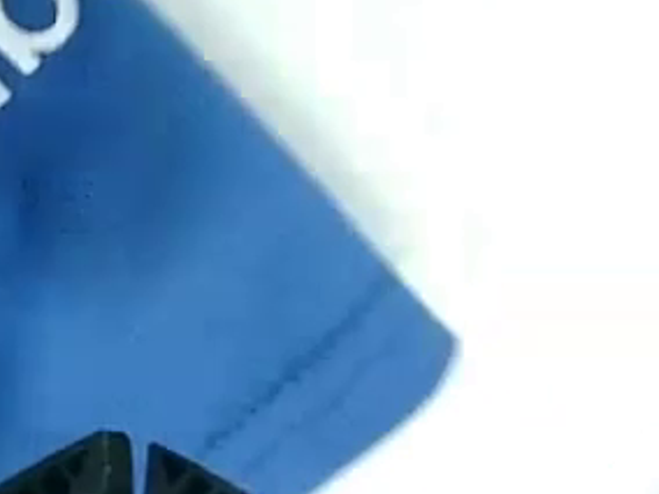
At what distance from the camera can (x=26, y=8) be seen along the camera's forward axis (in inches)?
5.84

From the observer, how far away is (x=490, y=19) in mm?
171

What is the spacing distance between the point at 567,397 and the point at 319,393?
0.044 m

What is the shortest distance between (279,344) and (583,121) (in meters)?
0.060

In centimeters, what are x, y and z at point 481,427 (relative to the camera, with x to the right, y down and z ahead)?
(2.6, 3.2, 18.7)

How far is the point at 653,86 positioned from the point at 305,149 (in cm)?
5.6

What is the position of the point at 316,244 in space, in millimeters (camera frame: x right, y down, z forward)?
(-2, 0, 170)

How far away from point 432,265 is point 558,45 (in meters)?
0.039

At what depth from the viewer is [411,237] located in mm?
177

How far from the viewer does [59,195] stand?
0.157 m

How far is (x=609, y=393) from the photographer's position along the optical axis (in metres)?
0.190

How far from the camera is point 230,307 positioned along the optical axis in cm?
16.9

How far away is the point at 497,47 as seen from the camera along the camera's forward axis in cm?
17.2

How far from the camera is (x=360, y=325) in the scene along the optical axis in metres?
0.175

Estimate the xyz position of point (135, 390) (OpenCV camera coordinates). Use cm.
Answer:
(-3.2, 2.4, 16.9)

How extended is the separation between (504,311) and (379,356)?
23 mm

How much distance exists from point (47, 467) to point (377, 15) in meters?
0.088

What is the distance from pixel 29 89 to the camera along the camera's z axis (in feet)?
0.497
